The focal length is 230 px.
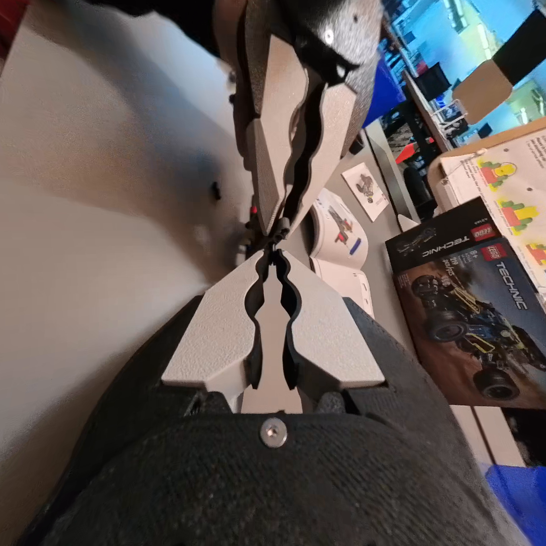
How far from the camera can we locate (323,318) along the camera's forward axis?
0.275 feet

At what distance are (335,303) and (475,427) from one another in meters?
0.477

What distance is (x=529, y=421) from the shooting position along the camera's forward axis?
4.343 feet

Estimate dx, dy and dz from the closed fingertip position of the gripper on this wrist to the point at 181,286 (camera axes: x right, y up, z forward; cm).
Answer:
(-6.4, -2.4, 0.7)

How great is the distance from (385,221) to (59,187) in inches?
19.08

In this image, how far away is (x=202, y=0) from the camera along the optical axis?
6.37 inches

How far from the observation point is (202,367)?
6.7 centimetres

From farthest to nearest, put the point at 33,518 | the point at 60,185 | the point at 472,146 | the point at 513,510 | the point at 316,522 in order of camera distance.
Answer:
the point at 472,146 > the point at 513,510 > the point at 60,185 > the point at 33,518 > the point at 316,522

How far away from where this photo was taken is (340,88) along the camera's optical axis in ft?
0.468

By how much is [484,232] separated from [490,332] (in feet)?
0.422

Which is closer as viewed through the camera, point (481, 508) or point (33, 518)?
point (481, 508)

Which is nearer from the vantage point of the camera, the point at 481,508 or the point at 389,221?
the point at 481,508

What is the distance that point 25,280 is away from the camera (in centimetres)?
11.3

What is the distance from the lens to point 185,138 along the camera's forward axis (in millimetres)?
210

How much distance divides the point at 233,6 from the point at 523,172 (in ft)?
1.665

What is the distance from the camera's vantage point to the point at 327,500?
0.041 metres

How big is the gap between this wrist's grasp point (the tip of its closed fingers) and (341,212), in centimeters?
19.9

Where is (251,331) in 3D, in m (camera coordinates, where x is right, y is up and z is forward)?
(-0.007, -0.020, 0.079)

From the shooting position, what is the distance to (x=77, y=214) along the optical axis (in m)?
0.136

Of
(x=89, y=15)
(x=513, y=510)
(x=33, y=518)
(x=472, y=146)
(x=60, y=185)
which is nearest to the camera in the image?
(x=33, y=518)

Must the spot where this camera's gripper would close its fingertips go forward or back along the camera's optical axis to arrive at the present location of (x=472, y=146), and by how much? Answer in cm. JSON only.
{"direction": "forward", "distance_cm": 27.7}

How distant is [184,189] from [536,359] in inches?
15.63

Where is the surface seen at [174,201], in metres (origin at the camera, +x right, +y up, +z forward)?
(-0.078, 0.056, 0.181)

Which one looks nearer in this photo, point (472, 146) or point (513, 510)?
point (513, 510)

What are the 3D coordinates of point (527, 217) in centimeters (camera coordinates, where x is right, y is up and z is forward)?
(40.6, 8.8, 36.6)

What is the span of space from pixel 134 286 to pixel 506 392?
1.279 feet

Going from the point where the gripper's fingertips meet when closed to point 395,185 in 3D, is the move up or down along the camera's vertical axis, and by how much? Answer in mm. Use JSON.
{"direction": "up", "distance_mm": 217}
